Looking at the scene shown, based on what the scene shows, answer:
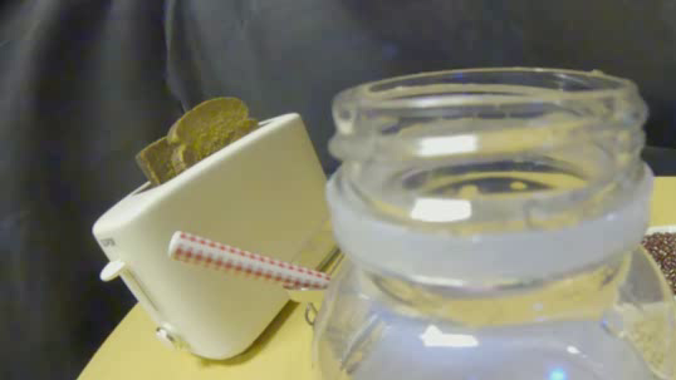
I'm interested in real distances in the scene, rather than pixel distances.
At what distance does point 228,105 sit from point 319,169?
13.6 centimetres

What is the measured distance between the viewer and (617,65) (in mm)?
427

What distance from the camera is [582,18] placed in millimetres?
429

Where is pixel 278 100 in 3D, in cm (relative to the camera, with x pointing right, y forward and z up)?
(-12.7, 78.6, 19.7)

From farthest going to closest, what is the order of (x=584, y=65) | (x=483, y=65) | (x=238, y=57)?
1. (x=238, y=57)
2. (x=483, y=65)
3. (x=584, y=65)

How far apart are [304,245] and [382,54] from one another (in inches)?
14.98

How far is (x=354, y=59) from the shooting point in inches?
26.03

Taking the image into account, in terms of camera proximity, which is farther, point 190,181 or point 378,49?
point 378,49

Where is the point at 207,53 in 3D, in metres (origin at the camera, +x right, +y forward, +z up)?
(-0.305, 0.801, 0.337)

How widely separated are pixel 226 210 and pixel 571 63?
17.86 inches

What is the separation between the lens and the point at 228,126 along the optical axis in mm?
406

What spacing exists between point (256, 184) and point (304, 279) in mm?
200

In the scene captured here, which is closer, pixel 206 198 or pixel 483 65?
pixel 206 198

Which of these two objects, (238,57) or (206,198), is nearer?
(206,198)

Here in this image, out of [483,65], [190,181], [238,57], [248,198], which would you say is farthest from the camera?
[238,57]

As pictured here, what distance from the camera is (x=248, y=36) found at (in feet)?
2.45

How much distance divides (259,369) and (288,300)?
87 millimetres

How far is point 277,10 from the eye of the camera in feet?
2.26

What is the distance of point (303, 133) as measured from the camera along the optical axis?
0.45 meters

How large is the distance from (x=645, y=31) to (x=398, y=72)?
1.184ft

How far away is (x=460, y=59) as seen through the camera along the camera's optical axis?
1.844 feet

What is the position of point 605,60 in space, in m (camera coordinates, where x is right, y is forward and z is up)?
(0.312, 0.435, 0.216)

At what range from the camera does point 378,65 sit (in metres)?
0.64
